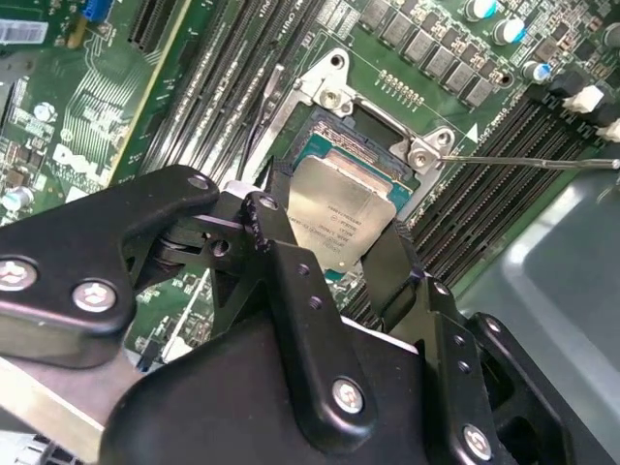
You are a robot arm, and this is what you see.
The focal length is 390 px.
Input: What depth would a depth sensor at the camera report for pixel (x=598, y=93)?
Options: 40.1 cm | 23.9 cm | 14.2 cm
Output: 14.2 cm
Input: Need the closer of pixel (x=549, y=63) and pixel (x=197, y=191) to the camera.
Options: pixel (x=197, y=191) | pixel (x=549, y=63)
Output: pixel (x=197, y=191)
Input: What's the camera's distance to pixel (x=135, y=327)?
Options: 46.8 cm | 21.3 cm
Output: 21.3 cm
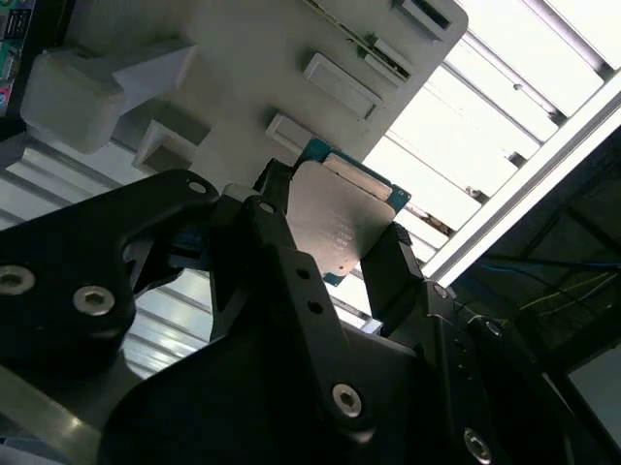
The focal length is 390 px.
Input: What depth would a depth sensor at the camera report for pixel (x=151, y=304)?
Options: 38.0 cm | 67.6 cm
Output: 38.0 cm
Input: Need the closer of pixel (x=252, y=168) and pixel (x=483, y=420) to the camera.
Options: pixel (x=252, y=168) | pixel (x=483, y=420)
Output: pixel (x=483, y=420)
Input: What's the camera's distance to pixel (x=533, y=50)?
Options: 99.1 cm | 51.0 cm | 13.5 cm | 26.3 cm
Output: 26.3 cm
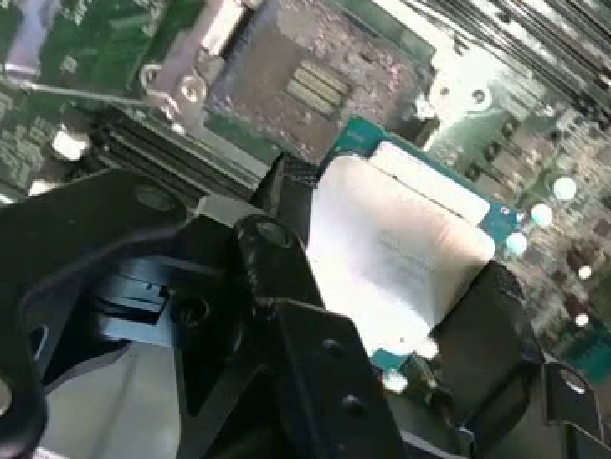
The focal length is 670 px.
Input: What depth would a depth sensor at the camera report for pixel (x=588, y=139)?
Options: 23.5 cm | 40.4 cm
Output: 23.5 cm
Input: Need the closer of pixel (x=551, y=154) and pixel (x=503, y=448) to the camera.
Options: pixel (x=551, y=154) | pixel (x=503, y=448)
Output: pixel (x=503, y=448)
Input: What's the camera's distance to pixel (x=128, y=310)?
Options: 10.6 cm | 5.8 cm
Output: 10.6 cm
